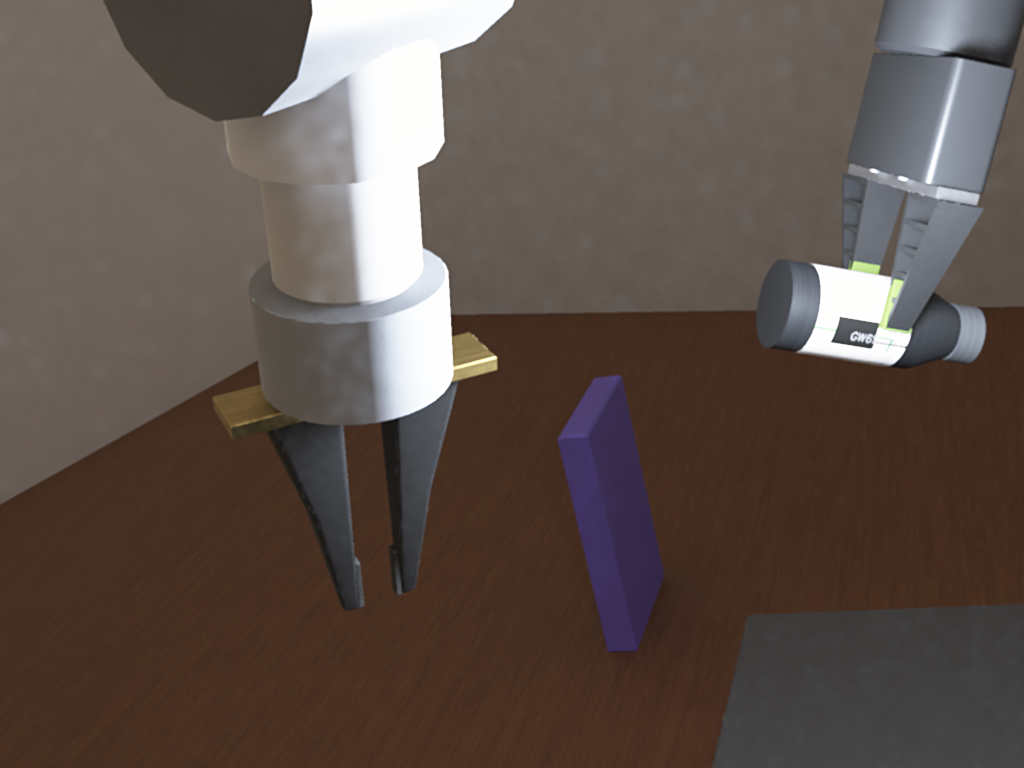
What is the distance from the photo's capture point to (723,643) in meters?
2.134

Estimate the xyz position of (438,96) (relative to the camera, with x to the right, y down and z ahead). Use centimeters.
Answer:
(-2.4, -9.5, 43.1)

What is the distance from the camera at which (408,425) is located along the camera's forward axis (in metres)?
0.496

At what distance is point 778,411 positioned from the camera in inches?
116.18

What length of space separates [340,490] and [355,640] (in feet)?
6.518

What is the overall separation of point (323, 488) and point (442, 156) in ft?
11.878

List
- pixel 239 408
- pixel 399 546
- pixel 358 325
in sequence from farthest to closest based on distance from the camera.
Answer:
pixel 399 546 → pixel 239 408 → pixel 358 325

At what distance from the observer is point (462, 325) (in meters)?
4.140

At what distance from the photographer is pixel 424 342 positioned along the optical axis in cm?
45.4

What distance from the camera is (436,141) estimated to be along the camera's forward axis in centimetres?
43.2

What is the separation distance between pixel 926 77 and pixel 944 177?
0.167 feet

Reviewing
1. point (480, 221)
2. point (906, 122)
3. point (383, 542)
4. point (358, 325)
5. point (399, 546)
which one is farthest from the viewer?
point (480, 221)

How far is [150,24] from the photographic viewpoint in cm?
39.3

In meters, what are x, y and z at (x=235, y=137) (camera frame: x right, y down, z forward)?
(-0.088, -0.079, 0.418)

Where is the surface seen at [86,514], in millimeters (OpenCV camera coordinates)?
(-1089, 334, 3348)

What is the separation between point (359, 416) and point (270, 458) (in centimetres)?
302.8

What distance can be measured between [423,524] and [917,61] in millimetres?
329

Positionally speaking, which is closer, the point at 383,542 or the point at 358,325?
the point at 358,325

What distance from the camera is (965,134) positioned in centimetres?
60.1

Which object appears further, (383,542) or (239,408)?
(383,542)

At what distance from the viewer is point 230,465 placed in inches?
135.44

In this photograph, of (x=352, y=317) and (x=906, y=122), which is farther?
(x=906, y=122)

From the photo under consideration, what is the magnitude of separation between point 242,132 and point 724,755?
0.618 metres
